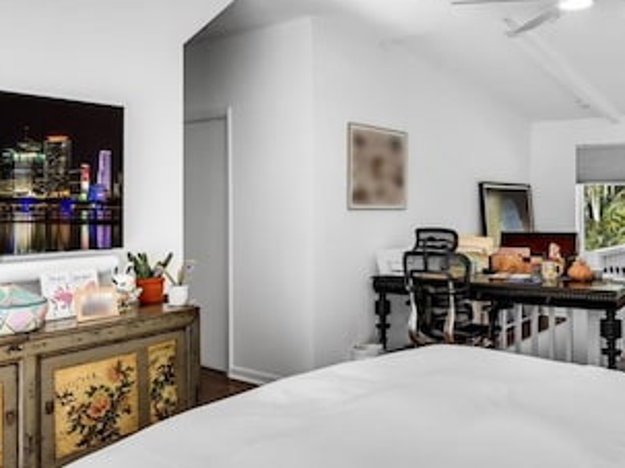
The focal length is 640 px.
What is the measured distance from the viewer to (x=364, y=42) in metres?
5.04

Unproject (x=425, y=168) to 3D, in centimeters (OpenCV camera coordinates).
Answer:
(105, -60, 576)

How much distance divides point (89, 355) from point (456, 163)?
4.22 meters

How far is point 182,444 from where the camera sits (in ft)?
4.74

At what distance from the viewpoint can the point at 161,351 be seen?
328 centimetres

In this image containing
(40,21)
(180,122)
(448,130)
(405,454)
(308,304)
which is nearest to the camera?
(405,454)

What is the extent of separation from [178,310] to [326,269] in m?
1.53

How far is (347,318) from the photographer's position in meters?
4.84

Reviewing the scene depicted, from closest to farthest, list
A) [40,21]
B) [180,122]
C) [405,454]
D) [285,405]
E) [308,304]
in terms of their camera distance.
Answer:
[405,454], [285,405], [40,21], [180,122], [308,304]

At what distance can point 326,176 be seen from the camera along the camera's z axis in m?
4.68

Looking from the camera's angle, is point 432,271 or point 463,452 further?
point 432,271

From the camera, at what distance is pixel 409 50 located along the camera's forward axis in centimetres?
557

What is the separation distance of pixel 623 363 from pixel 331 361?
2.30 m

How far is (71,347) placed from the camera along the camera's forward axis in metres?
2.88

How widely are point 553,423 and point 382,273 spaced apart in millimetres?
3545

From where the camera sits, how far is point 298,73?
4656mm

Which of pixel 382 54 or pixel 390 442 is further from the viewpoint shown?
pixel 382 54

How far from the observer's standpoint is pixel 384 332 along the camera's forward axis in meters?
4.97

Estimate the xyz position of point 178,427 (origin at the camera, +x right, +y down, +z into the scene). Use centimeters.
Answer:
(-31, 46, 156)

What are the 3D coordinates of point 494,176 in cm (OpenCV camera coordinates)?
(199, -63, 682)

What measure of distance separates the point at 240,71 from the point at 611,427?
13.5ft

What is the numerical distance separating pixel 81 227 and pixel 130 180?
0.40m

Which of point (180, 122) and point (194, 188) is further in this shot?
point (194, 188)
